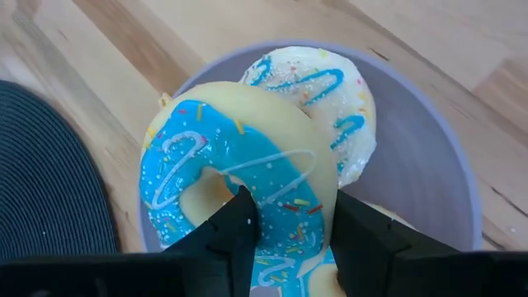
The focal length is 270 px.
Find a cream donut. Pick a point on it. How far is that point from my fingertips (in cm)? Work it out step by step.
Where the fingertips would meet: pixel (290, 197), depth ≈ 10.9 cm
Cream donut: pixel (314, 77), depth ≈ 12.4 cm
Forward = object depth − fingertip depth = 12.4 − 10.9 = 1.5 cm
Right of the fingertips ≈ 1.2 cm
Down from the fingertips ≈ -5.2 cm
Distance = √(forward² + right² + down²) = √(1.5² + 1.2² + (-5.2)²) = 5.5 cm
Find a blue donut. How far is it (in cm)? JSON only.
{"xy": [200, 140], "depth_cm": 8.2}
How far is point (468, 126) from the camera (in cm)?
13.8
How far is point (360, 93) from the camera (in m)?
0.118
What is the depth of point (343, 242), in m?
0.085
